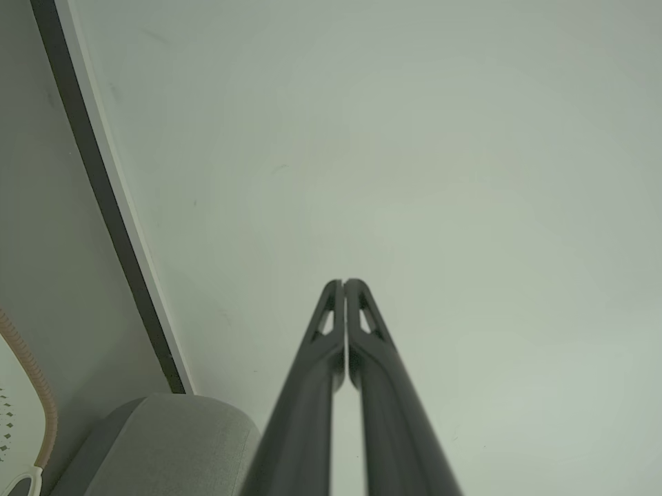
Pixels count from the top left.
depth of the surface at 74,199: 62.4 centimeters.
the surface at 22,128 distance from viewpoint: 51.6 centimeters.
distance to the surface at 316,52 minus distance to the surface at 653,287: -16.2 centimeters.
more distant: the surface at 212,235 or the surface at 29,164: The surface at 212,235.
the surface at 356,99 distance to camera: 56.7 centimeters.
